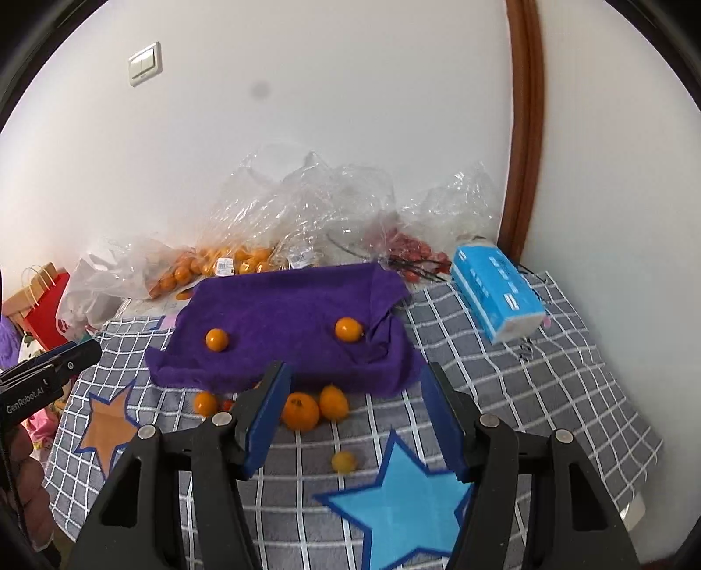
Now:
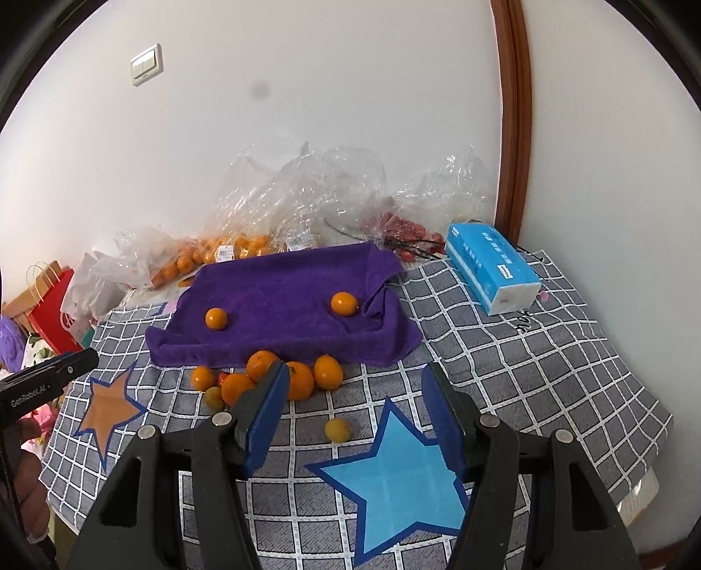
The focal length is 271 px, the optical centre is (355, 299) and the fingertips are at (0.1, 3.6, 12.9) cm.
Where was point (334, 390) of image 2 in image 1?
[340, 420]
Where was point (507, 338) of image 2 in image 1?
[510, 369]
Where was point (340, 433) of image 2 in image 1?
[346, 464]
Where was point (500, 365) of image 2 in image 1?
[501, 396]
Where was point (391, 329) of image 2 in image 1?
[396, 362]
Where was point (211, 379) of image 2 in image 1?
[214, 405]
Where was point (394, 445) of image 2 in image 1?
[399, 475]
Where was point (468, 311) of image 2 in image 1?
[473, 339]
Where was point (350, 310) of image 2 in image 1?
[355, 337]
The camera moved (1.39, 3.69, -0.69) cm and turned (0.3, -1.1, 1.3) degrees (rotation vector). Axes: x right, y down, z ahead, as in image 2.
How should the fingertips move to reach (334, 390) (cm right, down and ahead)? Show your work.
Same point in image 1: (340, 420)
Lens distortion: too large to triangulate
Estimated depth ≈ 28.5 cm
Right of the camera ≈ -2.3 cm
Down from the camera ≈ 10.0 cm
Offset = (right, down, depth) - fingertips = (-2.3, 10.0, 28.5) - (0.1, 3.6, 12.9) = (-2.4, 6.4, 15.6) cm
Between the fingers? no
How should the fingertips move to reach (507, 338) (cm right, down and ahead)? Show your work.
Same point in image 1: (510, 369)
Lens distortion: too large to triangulate
Estimated depth ≈ 29.8 cm
Right of the camera ≈ 19.0 cm
Down from the camera ≈ 5.0 cm
Offset = (right, down, depth) - fingertips = (19.0, 5.0, 29.8) - (0.1, 3.6, 12.9) = (18.9, 1.4, 16.9) cm
Between the fingers? no
